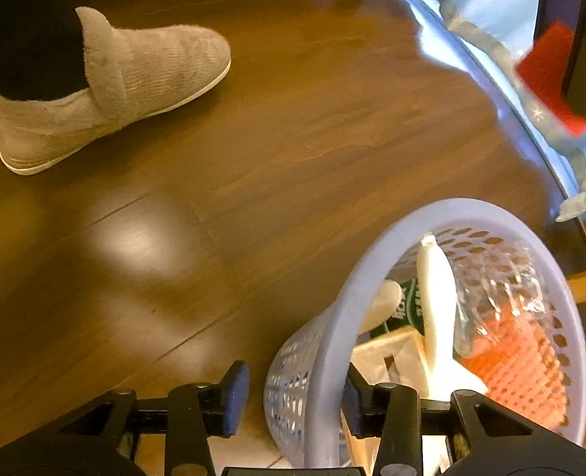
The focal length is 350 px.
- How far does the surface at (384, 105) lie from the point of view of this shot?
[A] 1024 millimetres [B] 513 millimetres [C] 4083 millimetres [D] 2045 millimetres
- B
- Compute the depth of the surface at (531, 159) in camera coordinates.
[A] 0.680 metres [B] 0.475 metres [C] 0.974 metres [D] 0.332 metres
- A
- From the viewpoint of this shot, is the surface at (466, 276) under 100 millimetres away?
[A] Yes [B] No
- B
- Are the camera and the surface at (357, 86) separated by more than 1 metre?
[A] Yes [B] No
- B
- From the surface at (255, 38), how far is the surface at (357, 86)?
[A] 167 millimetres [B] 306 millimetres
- A
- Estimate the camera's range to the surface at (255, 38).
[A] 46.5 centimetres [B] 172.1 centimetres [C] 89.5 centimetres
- A
